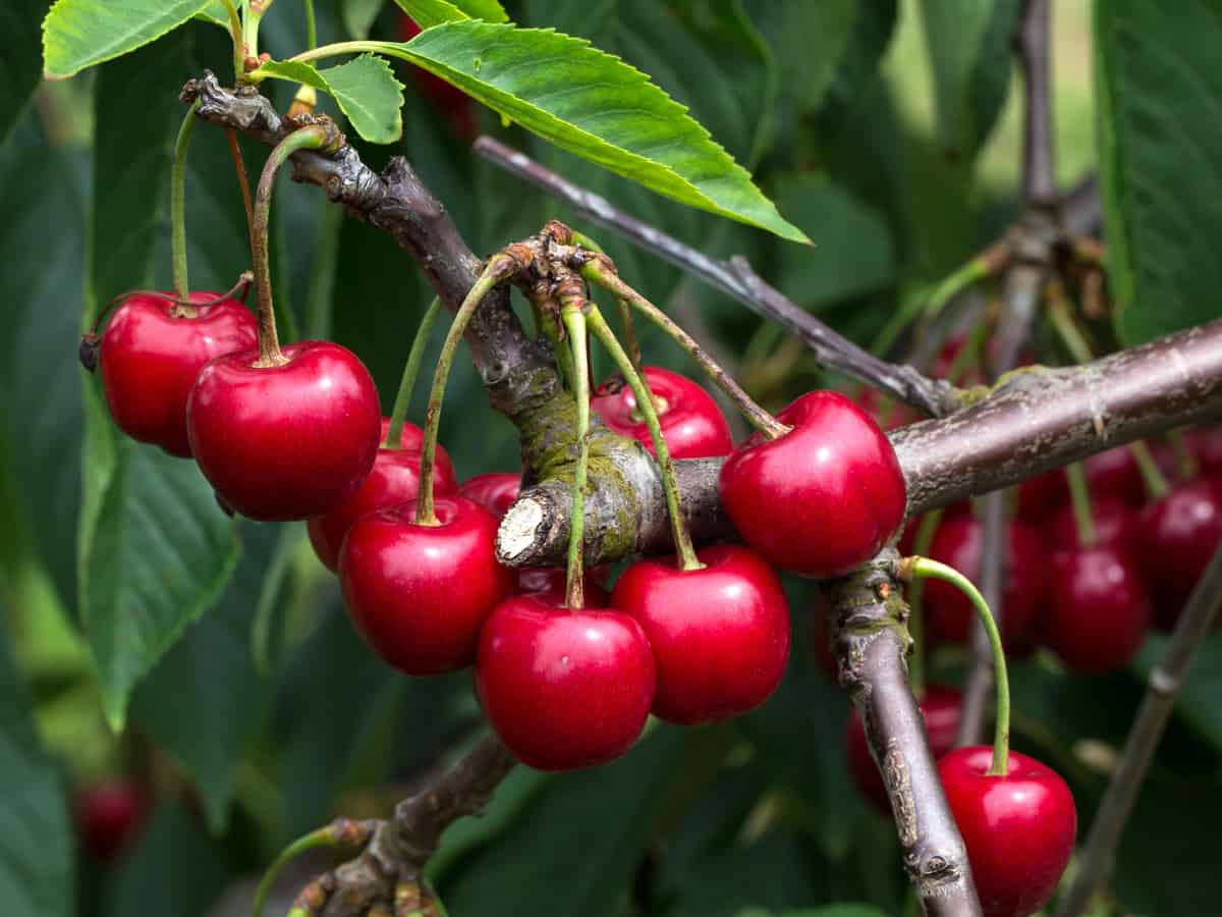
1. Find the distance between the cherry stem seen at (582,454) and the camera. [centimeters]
28.6 centimeters
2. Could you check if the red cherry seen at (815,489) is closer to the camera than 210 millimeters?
no
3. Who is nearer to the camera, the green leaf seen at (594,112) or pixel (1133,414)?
the green leaf seen at (594,112)
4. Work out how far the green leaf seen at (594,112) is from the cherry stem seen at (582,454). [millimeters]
44 millimeters
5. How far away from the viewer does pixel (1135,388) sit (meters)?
0.330 meters
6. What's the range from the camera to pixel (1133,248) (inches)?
16.6 inches
